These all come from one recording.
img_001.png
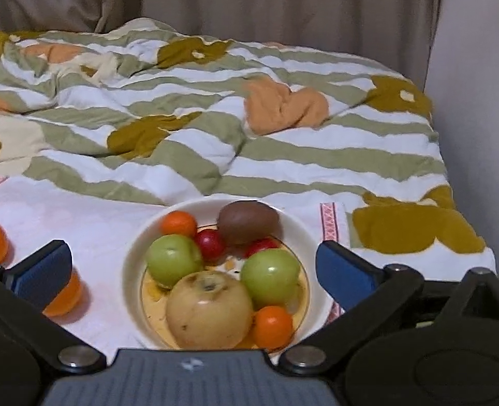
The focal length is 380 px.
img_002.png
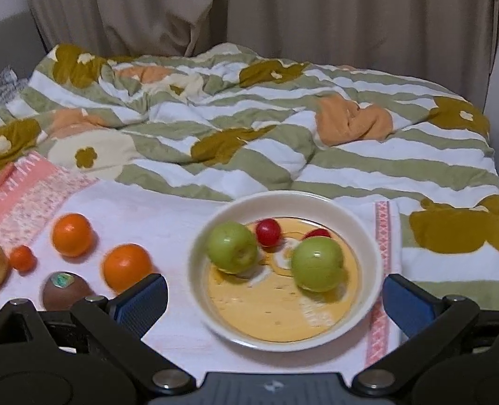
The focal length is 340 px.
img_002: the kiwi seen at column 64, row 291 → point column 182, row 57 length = 128.7 cm.
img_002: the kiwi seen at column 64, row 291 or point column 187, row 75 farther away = Point column 187, row 75.
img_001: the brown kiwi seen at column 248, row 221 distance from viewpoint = 37.8 cm.
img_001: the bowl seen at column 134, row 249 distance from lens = 36.6 cm.
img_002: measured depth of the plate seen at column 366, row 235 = 35.6 cm.
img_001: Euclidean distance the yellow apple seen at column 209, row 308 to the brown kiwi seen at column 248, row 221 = 11.1 cm.
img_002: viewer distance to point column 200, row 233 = 38.0 cm.
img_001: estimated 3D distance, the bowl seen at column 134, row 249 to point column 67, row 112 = 68.5 cm.
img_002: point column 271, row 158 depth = 77.0 cm.
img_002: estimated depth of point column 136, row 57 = 141.3 cm.
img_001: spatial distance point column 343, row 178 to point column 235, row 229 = 45.4 cm.
